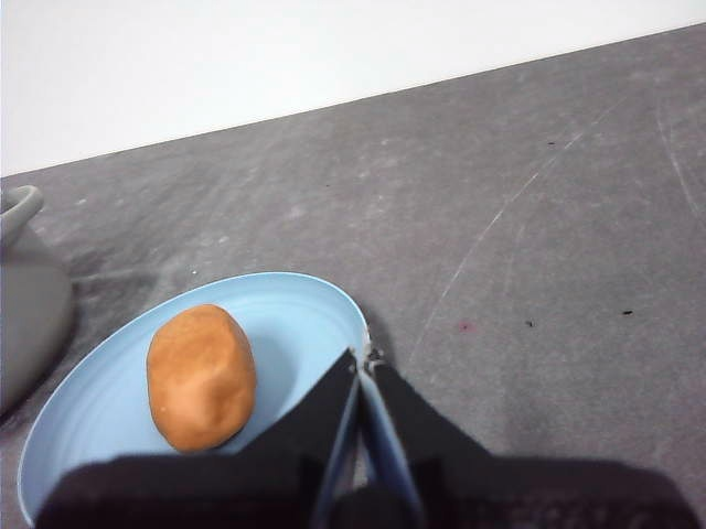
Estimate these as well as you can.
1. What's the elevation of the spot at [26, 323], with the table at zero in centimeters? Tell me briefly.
It's 5.1 cm up.
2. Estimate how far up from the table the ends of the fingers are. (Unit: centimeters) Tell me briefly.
I'd estimate 11.8 cm.
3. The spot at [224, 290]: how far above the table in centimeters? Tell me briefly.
It's 2.0 cm up.
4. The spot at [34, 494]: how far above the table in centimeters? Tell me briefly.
Its height is 2.5 cm.
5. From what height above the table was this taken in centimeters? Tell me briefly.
It's 21.2 cm up.
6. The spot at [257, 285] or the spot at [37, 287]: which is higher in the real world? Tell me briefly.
The spot at [37, 287] is higher.
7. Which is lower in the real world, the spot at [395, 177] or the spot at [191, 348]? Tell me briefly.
The spot at [395, 177] is lower.
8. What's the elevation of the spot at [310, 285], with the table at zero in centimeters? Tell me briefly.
Its height is 2.1 cm.
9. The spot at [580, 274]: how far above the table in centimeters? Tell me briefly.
It's 0.0 cm up.
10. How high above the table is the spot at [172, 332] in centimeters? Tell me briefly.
Its height is 5.9 cm.
